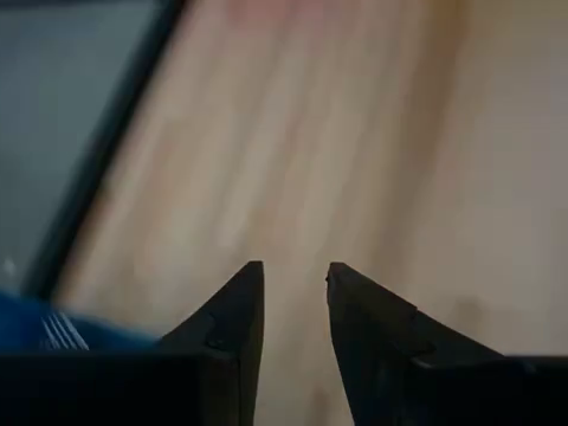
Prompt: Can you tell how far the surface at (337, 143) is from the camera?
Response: 0.291 m

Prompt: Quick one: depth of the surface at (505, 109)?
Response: 0.260 m

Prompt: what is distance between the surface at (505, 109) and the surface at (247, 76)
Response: 0.208 m

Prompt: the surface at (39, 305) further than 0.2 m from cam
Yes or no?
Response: yes

